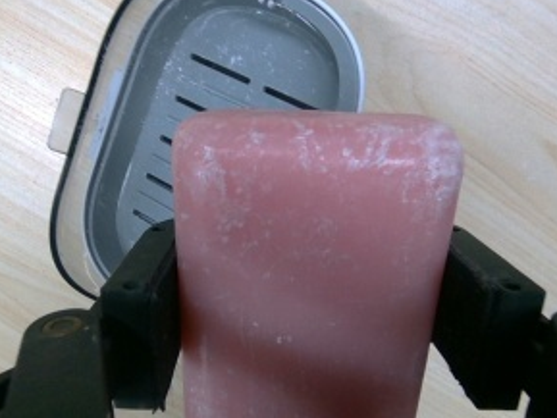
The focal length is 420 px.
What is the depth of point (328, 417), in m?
0.083
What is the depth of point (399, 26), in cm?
17.3
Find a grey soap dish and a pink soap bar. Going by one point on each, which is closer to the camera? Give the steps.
Grey soap dish: at (230, 49), depth ≈ 16.1 cm
Pink soap bar: at (318, 191), depth ≈ 7.0 cm
Depths: 7.0 < 16.1
Closer to the camera: pink soap bar
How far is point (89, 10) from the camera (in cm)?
18.1
